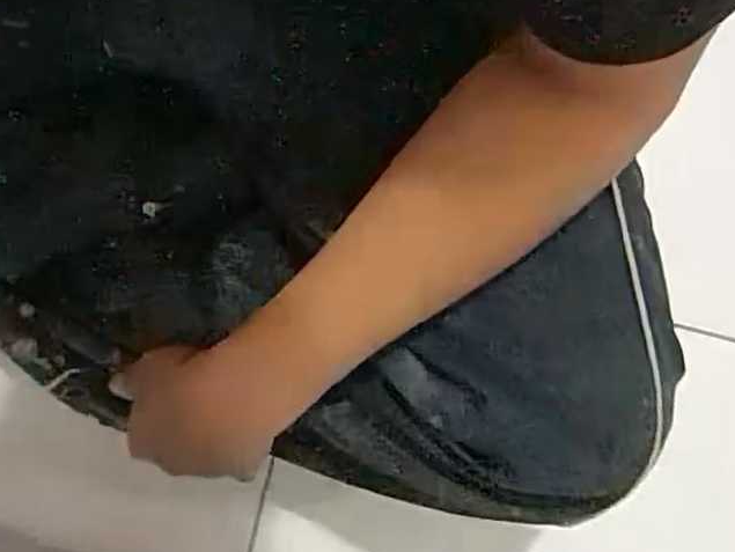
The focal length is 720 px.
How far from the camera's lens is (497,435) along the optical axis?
394mm

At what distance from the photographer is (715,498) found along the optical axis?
0.655 meters

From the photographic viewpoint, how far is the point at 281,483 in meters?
0.599

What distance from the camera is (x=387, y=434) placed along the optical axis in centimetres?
42.8

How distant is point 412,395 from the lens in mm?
402

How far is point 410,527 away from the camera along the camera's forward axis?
1.906 ft

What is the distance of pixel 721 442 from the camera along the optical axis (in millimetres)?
662
